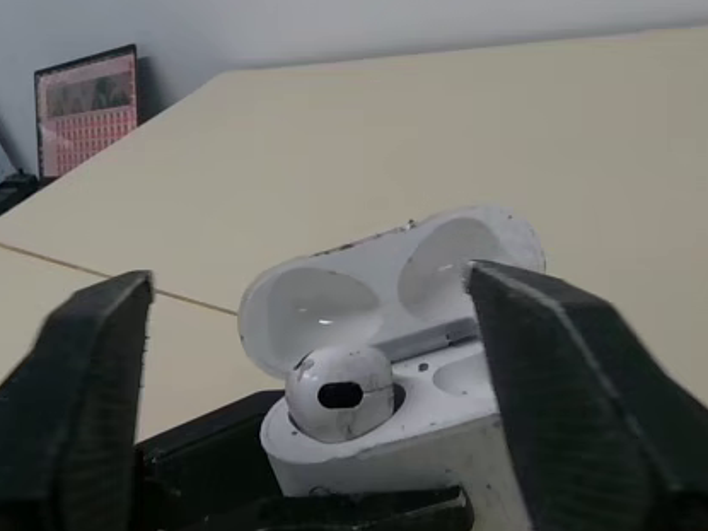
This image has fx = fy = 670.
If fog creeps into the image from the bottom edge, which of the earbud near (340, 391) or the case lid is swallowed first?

the earbud

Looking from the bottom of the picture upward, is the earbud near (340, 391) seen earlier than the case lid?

yes

